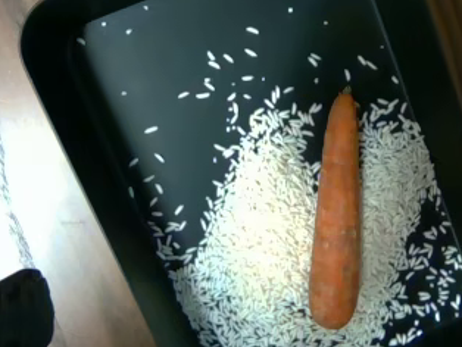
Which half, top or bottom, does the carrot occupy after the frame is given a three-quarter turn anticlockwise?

Bottom

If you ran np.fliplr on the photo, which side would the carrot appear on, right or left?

Left

